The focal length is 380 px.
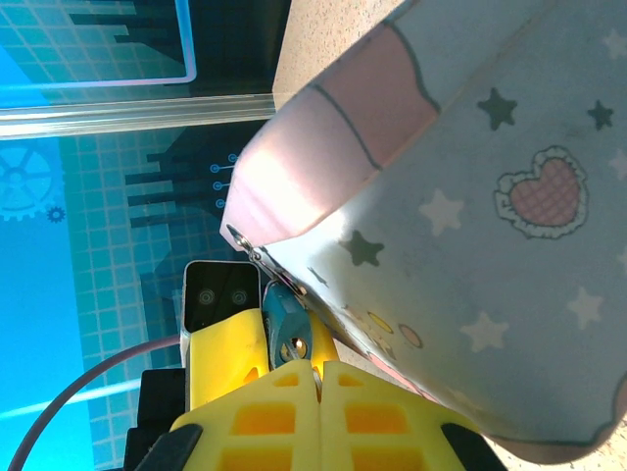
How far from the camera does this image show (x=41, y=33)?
534 millimetres

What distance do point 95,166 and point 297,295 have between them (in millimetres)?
743

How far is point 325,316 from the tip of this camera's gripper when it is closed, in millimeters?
27

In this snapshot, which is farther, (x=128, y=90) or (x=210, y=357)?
(x=128, y=90)

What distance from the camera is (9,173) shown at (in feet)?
2.255

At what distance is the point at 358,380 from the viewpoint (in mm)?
80

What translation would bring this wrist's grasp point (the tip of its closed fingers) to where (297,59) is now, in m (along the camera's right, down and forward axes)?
(-0.026, -0.291, 0.451)

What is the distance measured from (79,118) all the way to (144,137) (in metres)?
0.115

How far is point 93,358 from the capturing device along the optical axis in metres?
0.669

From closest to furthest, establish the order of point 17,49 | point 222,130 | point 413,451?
point 413,451
point 17,49
point 222,130

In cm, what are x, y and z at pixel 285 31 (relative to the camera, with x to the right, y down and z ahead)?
(-4.6, -32.6, 59.9)

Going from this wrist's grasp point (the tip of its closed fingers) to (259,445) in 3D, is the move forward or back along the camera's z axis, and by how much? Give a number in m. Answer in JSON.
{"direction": "back", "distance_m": 0.035}

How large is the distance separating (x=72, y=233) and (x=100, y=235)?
48mm

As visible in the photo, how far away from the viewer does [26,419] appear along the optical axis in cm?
63.1

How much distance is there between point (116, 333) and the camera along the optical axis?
26.92 inches

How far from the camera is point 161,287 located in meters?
0.714

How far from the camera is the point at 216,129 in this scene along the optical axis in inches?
30.98

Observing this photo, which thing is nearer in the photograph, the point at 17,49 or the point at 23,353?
the point at 17,49

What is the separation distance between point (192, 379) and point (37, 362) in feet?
2.291

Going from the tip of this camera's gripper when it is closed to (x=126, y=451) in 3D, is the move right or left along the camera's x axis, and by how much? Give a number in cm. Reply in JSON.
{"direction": "left", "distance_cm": 7.9}

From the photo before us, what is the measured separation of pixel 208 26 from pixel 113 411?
2.151ft

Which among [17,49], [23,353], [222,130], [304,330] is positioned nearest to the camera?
[304,330]

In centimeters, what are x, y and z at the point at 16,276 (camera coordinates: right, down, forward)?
(-52.2, 6.4, 66.3)

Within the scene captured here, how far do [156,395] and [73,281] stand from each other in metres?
0.624

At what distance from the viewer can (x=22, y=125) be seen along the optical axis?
26.95 inches

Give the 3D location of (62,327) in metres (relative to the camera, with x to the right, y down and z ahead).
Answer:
(-0.443, 0.154, 0.666)
